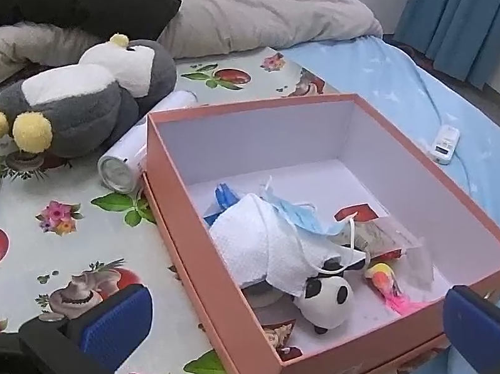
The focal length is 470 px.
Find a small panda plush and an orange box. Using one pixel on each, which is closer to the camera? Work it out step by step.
Small panda plush: at (329, 299), depth ≈ 44.7 cm
Orange box: at (363, 355), depth ≈ 37.6 cm
Comparison: 37.6 < 44.7
Answer: orange box
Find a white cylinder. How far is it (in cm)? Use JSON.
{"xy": [125, 164], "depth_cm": 54.7}
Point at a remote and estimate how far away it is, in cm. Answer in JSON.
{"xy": [445, 142], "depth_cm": 84.0}
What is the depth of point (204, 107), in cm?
55.1
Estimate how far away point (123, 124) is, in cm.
60.9
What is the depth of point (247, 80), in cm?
87.2
